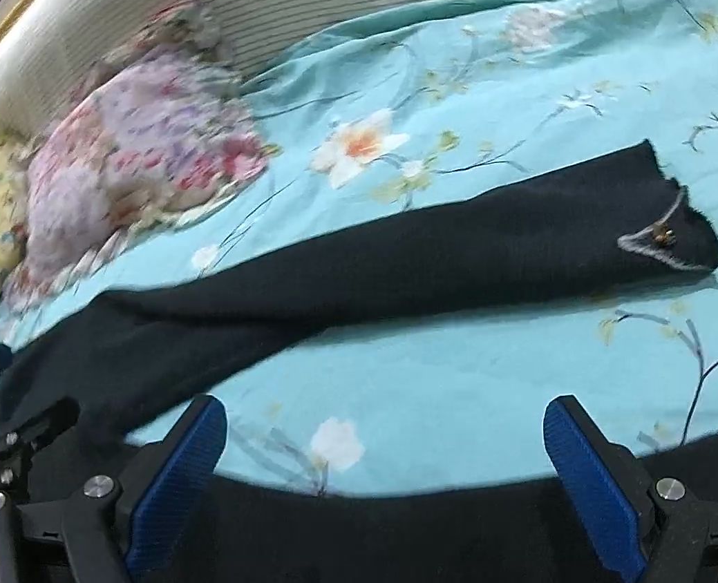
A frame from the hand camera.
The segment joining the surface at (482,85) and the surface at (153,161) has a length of 14.2 in.
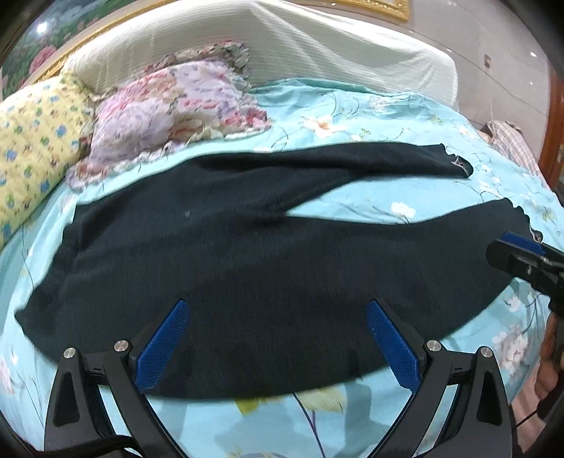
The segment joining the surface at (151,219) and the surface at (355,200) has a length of 9.2 in.
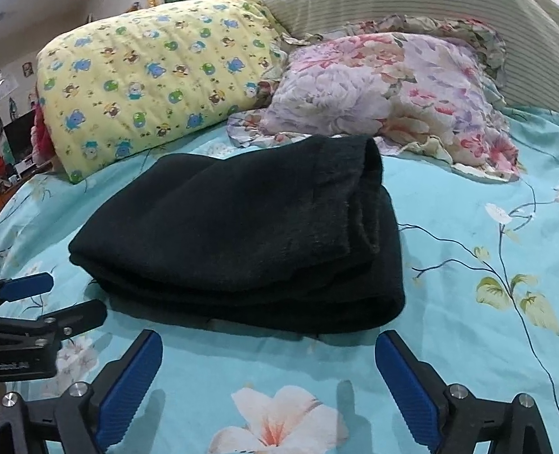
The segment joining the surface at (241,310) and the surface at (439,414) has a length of 5.1 in.
